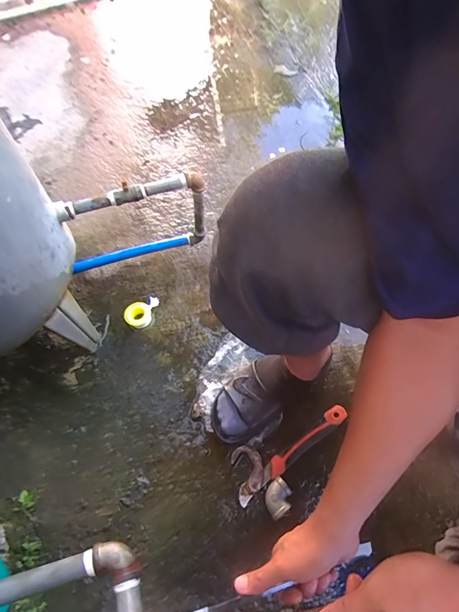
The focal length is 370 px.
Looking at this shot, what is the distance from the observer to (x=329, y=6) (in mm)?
1414

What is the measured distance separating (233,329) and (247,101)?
993mm

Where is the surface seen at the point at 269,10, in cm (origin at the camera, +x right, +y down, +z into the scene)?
(14.5, -103.3, 139.2)

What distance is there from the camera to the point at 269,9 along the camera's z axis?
4.575 feet

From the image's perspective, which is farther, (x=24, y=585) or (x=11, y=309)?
(x=11, y=309)

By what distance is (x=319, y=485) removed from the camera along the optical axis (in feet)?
1.95

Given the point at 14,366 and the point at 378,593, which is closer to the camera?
the point at 378,593

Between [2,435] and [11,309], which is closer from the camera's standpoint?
[11,309]

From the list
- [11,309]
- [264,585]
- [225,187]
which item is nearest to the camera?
[264,585]

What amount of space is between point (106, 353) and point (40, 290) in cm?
21.6

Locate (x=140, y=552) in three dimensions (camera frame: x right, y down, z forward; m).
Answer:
(-0.145, 0.403, 0.565)

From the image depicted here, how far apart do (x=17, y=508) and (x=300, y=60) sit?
1.44 meters

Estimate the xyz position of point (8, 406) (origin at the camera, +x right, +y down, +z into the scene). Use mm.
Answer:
(-425, 196, 701)

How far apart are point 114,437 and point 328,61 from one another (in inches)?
50.11

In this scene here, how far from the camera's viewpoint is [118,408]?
0.69m

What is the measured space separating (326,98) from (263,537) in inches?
46.41

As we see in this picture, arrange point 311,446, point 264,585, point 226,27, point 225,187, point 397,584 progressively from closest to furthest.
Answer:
point 397,584
point 264,585
point 311,446
point 225,187
point 226,27

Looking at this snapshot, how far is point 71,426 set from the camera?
67.5 centimetres

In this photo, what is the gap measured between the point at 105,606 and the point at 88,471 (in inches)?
8.19

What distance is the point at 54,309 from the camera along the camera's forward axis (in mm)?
611

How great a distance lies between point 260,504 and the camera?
58.5cm

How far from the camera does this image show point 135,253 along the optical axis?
788mm

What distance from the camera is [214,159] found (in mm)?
1012
